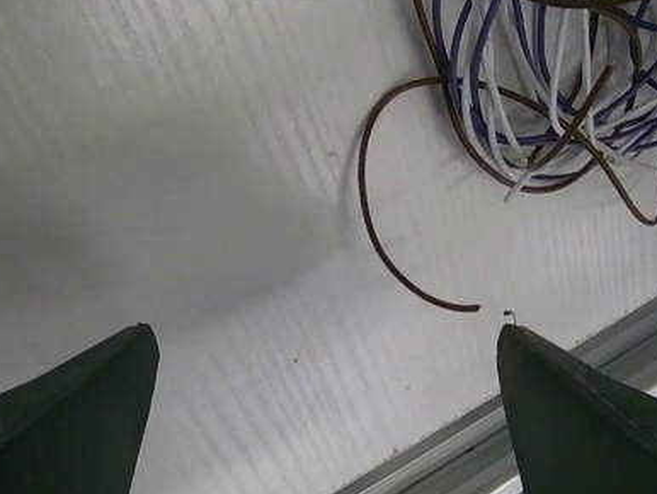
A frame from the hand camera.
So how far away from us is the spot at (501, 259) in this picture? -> 20.8 cm
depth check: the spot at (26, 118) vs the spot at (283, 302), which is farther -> the spot at (283, 302)
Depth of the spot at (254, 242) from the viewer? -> 17.0 cm
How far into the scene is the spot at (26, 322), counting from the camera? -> 15.3 cm
